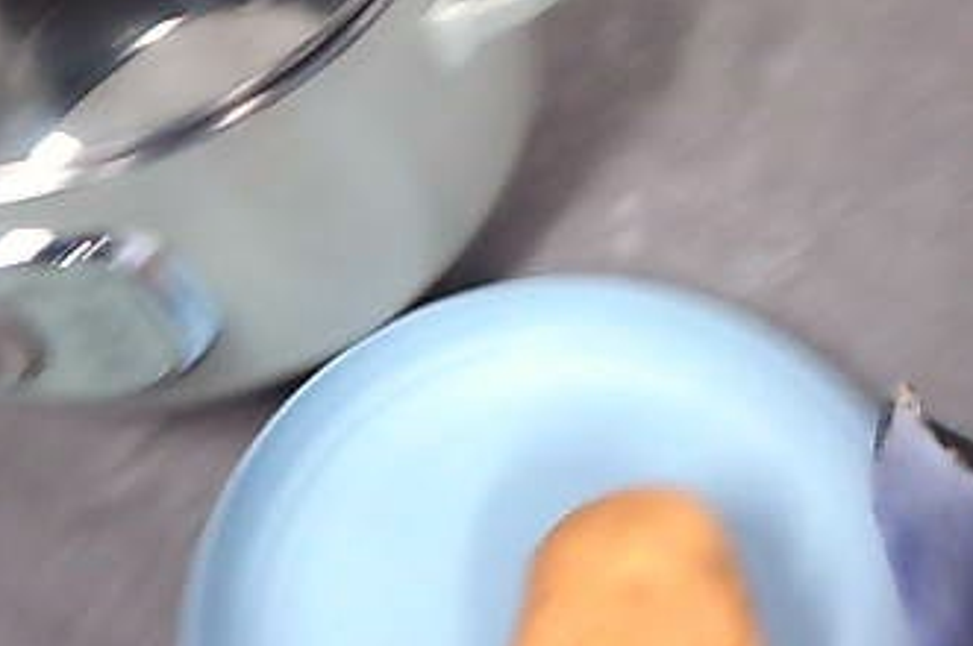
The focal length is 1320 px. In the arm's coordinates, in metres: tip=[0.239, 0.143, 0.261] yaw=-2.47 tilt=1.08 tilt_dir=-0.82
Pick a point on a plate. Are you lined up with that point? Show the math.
Plate: at (363, 600)
Where the gripper would land if it went straight down: below the image
Offset right in the image ≈ -0.051 m
Offset up in the image ≈ 0.087 m
Image right, in the arm's axes = (cos(yaw), sin(yaw)) = (cos(-2.47), sin(-2.47)) = (-0.783, -0.622)
Image up, in the arm's axes = (-sin(yaw), cos(yaw)) = (0.622, -0.783)
Move = offset right × image right + offset up × image up = -0.051 × (-0.783, -0.622) + 0.087 × (0.622, -0.783) = (0.094, -0.036) m
Goal = tip + move = (0.239, 0.143) + (0.094, -0.036) = (0.333, 0.107) m
Length of the move = √(0.094² + (-0.036)²) = 0.101 m
Lined up (within 0.02 m)? 0.101 ≥ 0.02, so no
